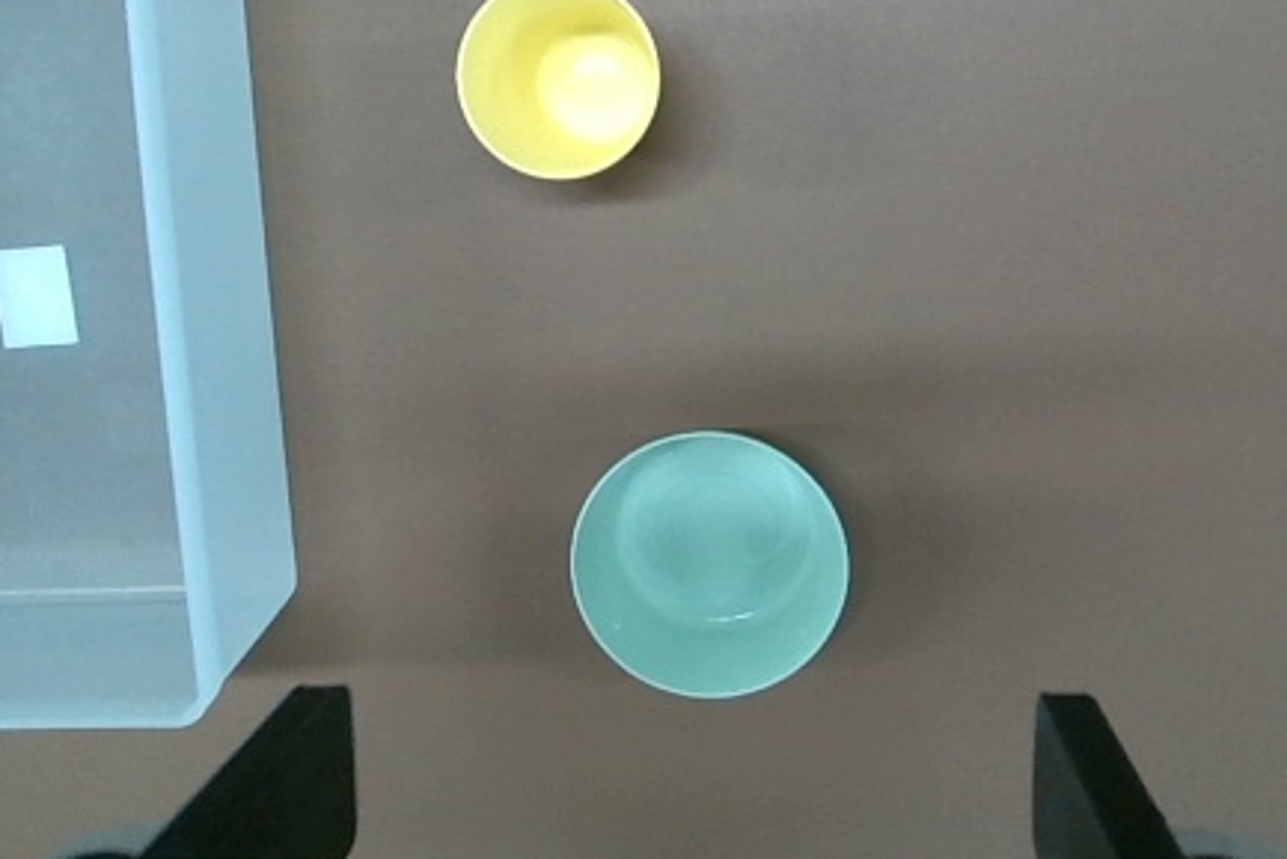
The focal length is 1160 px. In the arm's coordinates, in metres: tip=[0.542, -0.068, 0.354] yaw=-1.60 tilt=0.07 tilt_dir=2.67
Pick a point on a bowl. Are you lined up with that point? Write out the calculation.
Bowl: pixel (711, 563)
Spot straight below the gripper: (775, 288)
Gap right in the image ≈ -0.033 m
Gap up in the image ≈ -0.128 m
Image right, in the arm's axes = (cos(yaw), sin(yaw)) = (cos(-1.60), sin(-1.60)) = (-0.029, -1.000)
Image up, in the arm's axes = (-sin(yaw), cos(yaw)) = (1.000, -0.029)
Move = gap right × image right + gap up × image up = -0.033 × (-0.029, -1.000) + (-0.128) × (1.000, -0.029) = (-0.127, 0.037) m
New position = tip + move = (0.542, -0.068) + (-0.127, 0.037) = (0.415, -0.031) m
Distance to move = √((-0.127)² + 0.037²) = 0.132 m
Lined up (within 0.02 m)? 0.132 ≥ 0.02, so no
